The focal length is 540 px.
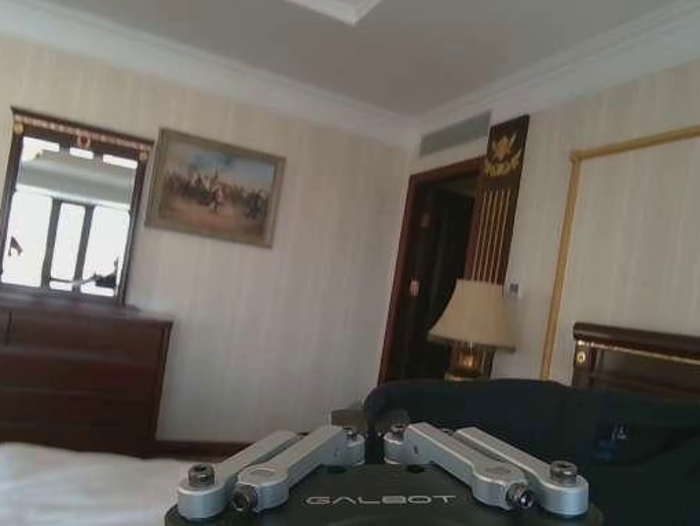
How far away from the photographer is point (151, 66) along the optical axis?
325.9 cm

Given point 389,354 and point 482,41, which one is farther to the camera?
point 389,354

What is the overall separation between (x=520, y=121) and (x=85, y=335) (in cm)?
252.8

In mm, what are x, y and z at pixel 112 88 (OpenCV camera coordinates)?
(-1388, -1013, 3166)

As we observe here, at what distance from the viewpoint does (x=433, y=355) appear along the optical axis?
388.8 cm

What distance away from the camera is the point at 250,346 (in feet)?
11.581

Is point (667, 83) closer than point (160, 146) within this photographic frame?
Yes

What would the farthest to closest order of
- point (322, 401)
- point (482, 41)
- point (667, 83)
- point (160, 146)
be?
1. point (322, 401)
2. point (160, 146)
3. point (482, 41)
4. point (667, 83)

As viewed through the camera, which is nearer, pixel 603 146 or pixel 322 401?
pixel 603 146

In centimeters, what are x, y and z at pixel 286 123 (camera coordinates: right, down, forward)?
(-42.0, -91.9, 362.5)

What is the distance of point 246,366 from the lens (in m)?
3.516

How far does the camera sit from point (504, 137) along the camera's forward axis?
3.084 m

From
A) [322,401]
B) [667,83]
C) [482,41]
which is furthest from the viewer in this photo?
[322,401]

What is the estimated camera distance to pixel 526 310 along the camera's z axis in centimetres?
271.9

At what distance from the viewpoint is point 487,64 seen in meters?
2.988

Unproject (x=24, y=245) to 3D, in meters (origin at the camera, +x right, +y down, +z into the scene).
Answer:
(-1.799, -0.095, 2.934)

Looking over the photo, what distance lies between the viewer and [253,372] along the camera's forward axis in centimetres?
353.8

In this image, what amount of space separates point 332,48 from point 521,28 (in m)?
1.032

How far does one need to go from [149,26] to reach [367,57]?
1254 millimetres

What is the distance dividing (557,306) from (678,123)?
89.0 cm

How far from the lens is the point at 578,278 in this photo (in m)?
2.470

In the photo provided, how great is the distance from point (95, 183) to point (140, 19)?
0.946m

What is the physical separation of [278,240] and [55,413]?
1670mm
